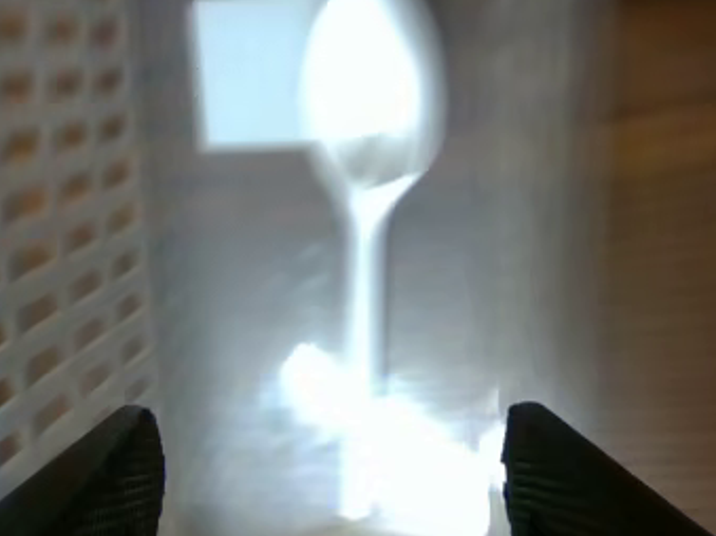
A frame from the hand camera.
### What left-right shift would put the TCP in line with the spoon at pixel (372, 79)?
right 1.4 cm

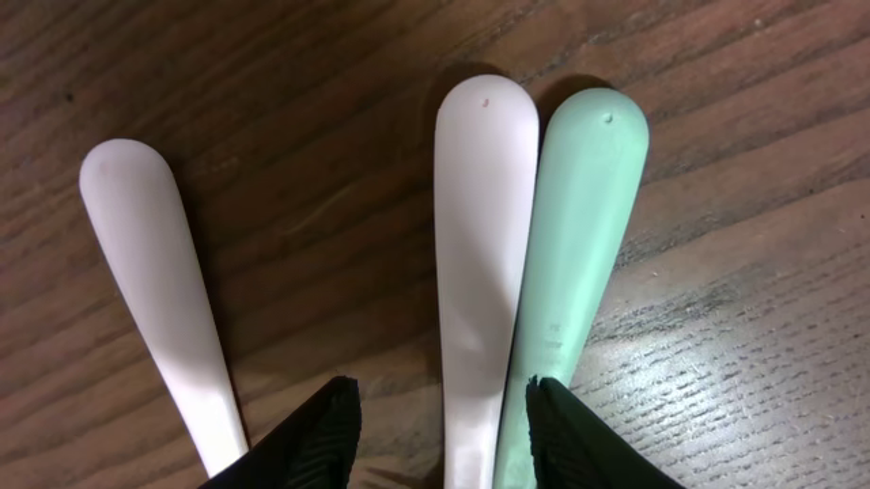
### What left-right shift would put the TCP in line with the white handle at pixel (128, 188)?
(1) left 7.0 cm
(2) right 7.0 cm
1

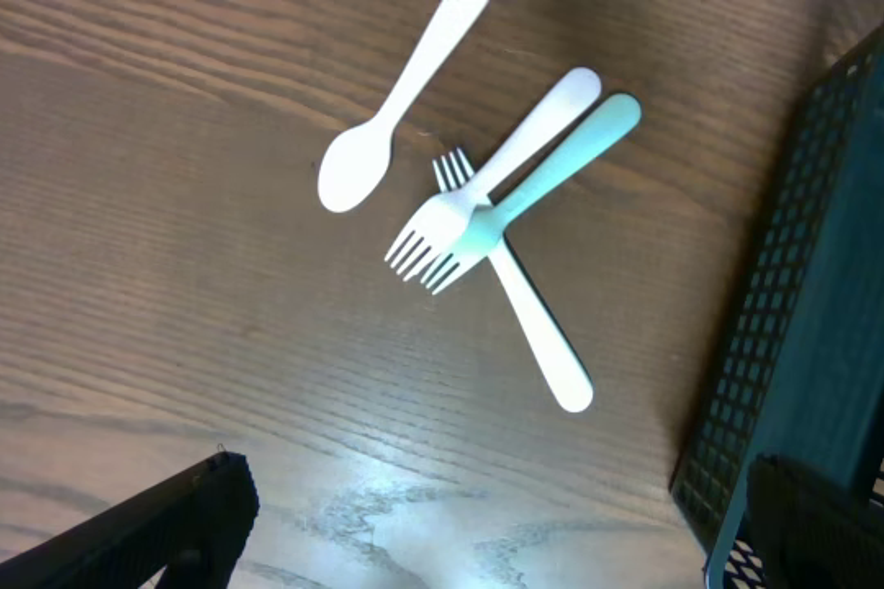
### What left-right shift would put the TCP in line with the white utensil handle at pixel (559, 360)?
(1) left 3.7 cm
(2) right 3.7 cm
2

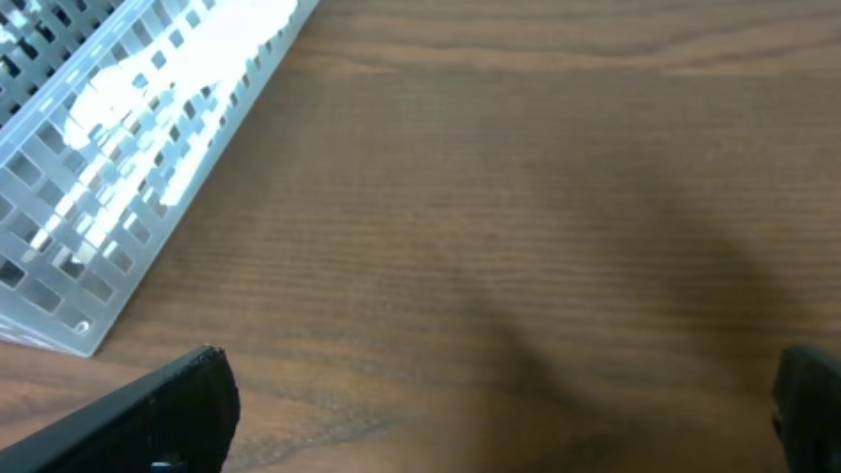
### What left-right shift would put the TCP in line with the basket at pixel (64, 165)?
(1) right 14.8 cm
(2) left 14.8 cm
2

